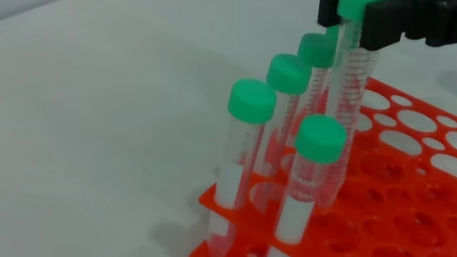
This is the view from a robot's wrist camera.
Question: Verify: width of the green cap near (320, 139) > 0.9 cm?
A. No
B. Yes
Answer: B

